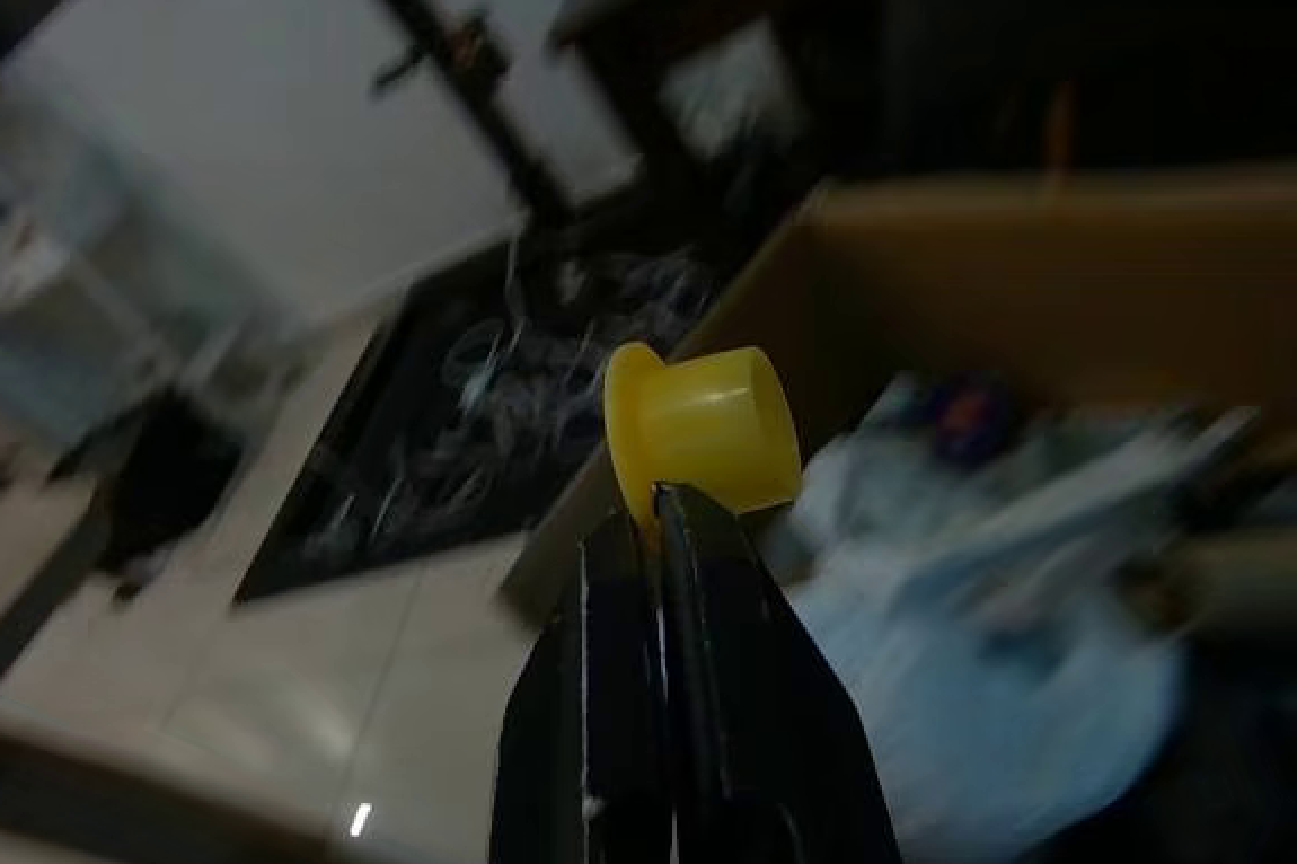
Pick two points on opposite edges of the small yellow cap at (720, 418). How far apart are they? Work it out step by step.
Real span: about 2.5 cm
Edge pixels: (610, 454), (786, 398)
Span in the image = sqrt((786 - 610)^2 + (454 - 398)^2) = 185 px
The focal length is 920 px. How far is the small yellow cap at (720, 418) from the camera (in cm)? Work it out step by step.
Distance = focal length * real span / span in the image = 920 * 2.5 / 185 = 12.4 cm
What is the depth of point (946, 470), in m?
0.42
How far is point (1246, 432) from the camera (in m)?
0.40
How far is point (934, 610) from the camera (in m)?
0.30
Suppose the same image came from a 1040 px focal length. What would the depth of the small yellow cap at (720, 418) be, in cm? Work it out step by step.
Distance = focal length * real span / span in the image = 1040 * 2.5 / 185 = 14.1 cm
